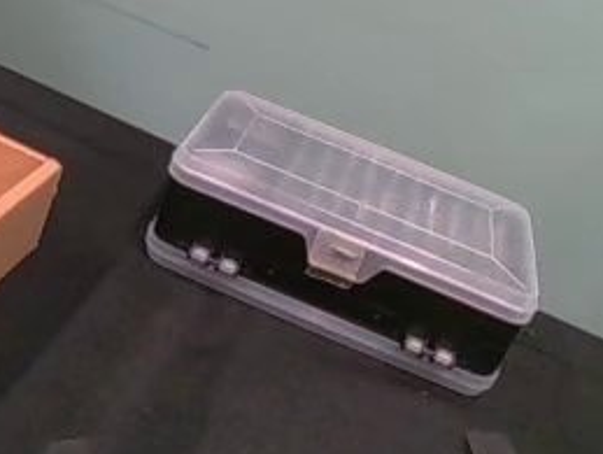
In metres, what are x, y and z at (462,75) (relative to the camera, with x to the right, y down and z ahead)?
(0.120, -0.115, 0.701)

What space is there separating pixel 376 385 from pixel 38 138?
0.641 ft

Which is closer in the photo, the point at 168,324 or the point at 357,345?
the point at 168,324

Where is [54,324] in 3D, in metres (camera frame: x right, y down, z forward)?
(-0.090, 0.035, 0.329)

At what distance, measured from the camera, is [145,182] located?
436 millimetres

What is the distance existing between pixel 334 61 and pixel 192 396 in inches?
17.37

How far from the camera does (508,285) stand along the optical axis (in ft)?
1.258

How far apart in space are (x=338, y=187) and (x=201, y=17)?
0.385 meters

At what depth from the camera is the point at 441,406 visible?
38.0cm

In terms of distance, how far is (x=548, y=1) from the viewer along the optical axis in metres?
0.662

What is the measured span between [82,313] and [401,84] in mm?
432

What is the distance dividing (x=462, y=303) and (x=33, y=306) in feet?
0.545

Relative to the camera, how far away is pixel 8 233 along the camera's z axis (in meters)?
0.321

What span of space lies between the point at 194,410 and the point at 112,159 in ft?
0.536

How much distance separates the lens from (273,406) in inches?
13.41

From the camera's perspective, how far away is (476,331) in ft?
1.243

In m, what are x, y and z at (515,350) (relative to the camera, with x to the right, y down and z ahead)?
(0.096, 0.055, 0.436)

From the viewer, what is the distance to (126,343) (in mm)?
337

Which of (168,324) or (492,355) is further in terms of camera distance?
(492,355)

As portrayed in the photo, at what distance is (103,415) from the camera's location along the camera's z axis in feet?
0.997
